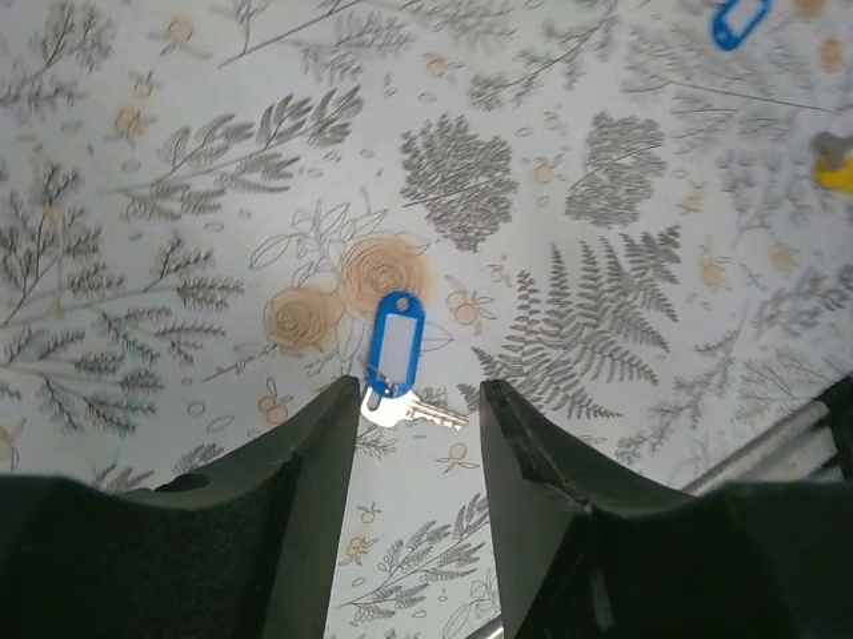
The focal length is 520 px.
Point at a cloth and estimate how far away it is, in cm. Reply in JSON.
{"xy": [581, 179], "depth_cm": 26.6}
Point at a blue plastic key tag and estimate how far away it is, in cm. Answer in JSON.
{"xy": [397, 329], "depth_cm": 23.7}
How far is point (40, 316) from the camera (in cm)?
19.1
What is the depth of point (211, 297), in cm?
21.1
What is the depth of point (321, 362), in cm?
22.7
